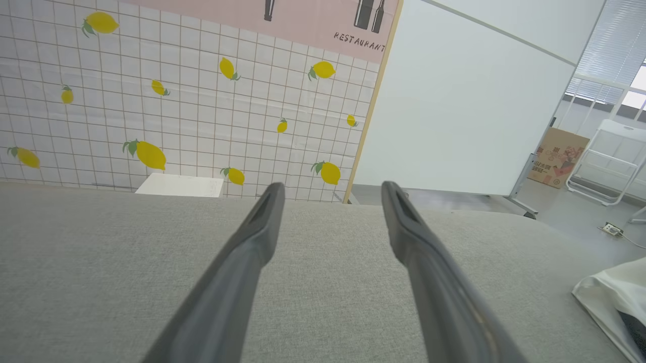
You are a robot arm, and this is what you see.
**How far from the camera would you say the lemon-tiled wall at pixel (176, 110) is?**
72.1 cm.

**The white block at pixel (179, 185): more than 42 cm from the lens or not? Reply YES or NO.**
YES.

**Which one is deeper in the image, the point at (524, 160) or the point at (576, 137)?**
The point at (576, 137).

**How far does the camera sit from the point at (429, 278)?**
6.5 cm.

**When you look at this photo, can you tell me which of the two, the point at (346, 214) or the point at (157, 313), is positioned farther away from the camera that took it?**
The point at (346, 214).

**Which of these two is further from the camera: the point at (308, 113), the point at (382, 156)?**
The point at (382, 156).

